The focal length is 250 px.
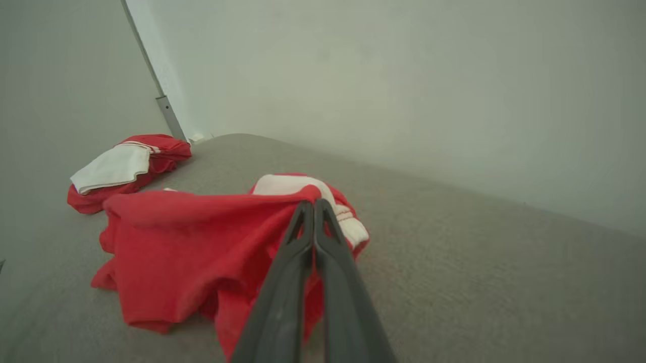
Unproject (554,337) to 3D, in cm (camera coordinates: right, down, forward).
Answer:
(15.1, 10.2, 15.3)

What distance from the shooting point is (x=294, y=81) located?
56.3cm

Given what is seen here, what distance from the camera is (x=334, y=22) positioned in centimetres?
44.2

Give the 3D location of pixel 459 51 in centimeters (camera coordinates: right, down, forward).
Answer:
(19.3, -18.2, 34.6)

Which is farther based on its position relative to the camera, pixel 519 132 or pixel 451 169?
pixel 451 169

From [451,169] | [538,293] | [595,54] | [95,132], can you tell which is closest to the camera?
[538,293]

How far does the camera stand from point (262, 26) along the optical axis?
1.795 feet

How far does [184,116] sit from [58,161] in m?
0.417

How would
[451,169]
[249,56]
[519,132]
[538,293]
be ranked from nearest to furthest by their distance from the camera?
[538,293] → [519,132] → [451,169] → [249,56]

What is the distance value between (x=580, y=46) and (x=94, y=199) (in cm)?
64.2

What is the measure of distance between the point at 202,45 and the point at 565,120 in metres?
0.825

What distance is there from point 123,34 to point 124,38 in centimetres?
1.2

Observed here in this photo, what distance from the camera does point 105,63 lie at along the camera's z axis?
0.795m

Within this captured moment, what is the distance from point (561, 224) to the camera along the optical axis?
23.5 centimetres

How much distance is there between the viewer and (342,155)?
57.7 cm

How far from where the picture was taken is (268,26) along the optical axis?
536mm

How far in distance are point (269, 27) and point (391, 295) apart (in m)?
0.570

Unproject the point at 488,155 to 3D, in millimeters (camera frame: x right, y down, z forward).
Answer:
(261, -39, 387)

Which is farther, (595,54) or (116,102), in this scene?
(116,102)

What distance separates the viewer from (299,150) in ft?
1.420

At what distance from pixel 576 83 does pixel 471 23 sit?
0.145m

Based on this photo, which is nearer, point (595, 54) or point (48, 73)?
point (595, 54)

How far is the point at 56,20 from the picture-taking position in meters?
0.676
